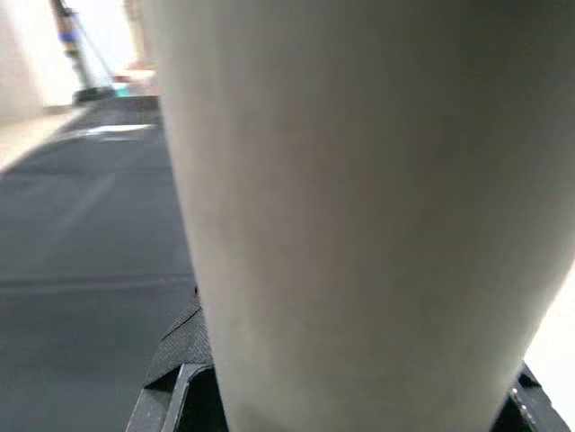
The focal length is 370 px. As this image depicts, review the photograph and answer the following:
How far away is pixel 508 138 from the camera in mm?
38

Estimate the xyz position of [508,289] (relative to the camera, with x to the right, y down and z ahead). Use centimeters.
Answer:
(2.9, 1.1, 4.9)

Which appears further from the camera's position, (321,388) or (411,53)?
(321,388)

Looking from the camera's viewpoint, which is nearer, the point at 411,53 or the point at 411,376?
the point at 411,53

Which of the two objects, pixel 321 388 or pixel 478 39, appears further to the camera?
pixel 321 388

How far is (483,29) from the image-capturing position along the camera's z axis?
0.110 ft

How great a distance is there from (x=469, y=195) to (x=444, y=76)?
0.014 m

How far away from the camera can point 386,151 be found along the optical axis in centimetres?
3.9

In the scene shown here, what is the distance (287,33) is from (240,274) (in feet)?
0.103

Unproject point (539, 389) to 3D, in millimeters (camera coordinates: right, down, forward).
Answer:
(43, 31, 63)

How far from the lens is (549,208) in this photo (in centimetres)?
4.4

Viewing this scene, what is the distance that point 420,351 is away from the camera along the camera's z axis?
0.053 metres

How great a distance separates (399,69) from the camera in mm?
36

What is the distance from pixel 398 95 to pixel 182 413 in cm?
5.7

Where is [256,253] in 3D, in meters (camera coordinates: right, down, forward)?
(-0.004, 0.006, 0.048)

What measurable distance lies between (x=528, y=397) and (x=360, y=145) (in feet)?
0.181

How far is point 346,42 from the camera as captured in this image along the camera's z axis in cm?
3.5

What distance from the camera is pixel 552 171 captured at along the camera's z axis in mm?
42

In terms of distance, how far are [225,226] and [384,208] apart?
0.021 metres

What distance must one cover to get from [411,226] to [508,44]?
2.1 cm

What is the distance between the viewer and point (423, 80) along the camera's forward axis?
0.036 metres
